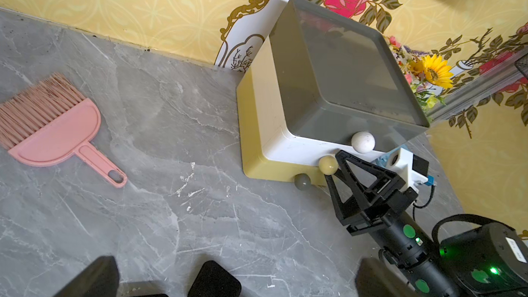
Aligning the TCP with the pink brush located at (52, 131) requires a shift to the left.
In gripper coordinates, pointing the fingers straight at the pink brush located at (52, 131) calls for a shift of 0.253 m to the left and 0.076 m down.
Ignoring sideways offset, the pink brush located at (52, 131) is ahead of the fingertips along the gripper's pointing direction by 0.253 m.
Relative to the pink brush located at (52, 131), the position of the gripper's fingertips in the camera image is lower.
